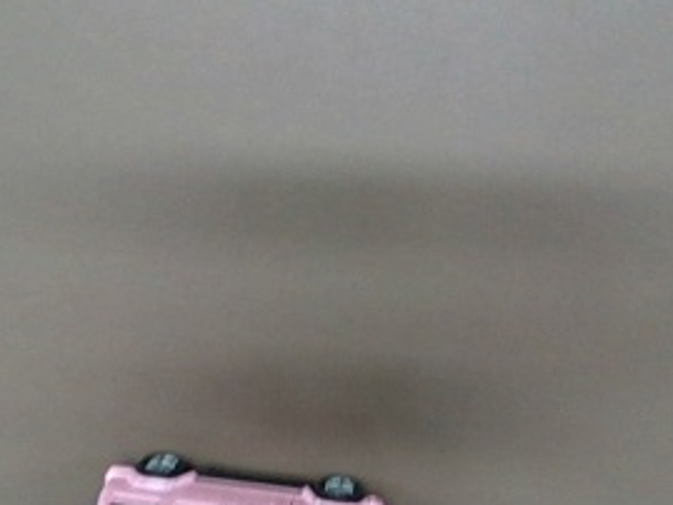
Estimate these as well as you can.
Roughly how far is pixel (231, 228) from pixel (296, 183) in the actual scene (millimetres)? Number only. 34
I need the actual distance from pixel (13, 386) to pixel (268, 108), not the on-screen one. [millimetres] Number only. 173
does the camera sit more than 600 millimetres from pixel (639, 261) No
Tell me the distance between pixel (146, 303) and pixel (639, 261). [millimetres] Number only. 211
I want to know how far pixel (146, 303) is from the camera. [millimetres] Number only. 424
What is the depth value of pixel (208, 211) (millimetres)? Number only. 411
